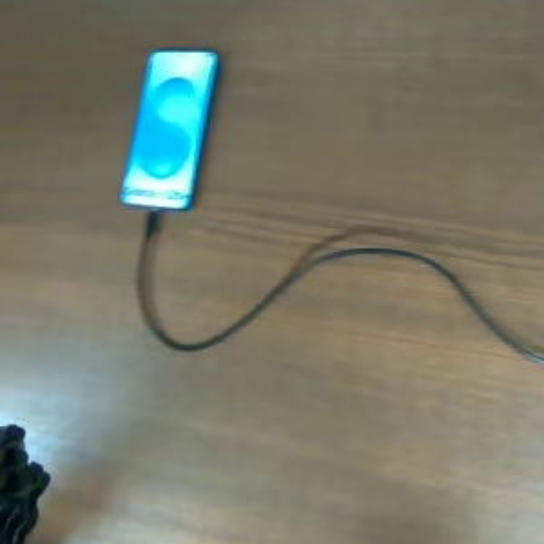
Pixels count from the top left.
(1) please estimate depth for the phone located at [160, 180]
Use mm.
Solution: Depth: 560 millimeters.
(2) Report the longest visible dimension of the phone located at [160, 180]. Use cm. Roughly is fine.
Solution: I make the phone located at [160, 180] about 16 centimeters.
